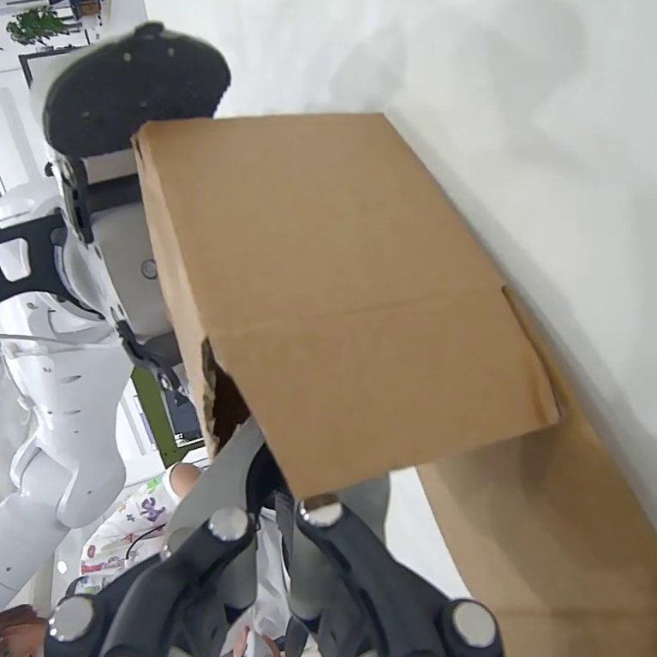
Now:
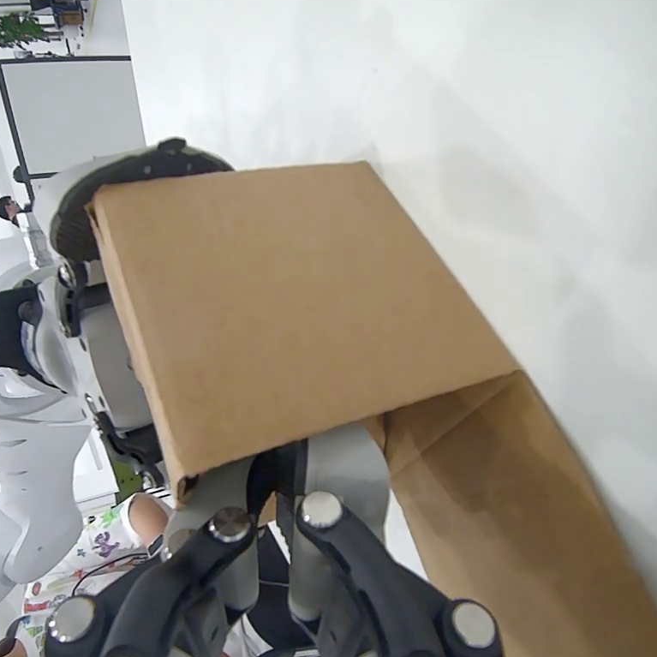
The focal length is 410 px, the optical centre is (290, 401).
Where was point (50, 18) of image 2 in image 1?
[68, 10]
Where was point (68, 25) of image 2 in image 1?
[86, 16]
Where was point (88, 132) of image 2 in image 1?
hidden
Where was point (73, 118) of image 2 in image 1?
hidden
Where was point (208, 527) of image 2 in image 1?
on the gripper
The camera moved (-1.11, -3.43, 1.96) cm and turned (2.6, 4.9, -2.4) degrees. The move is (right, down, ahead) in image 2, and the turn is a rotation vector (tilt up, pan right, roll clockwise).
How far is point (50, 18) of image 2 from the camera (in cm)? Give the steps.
Match in image 1: (68, 10)
Lens distortion: too large to triangulate
Depth by eye ≈ 372.6 cm
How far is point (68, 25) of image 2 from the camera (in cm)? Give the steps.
Match in image 1: (86, 16)
Lens distortion: too large to triangulate
Depth by eye ≈ 372.5 cm
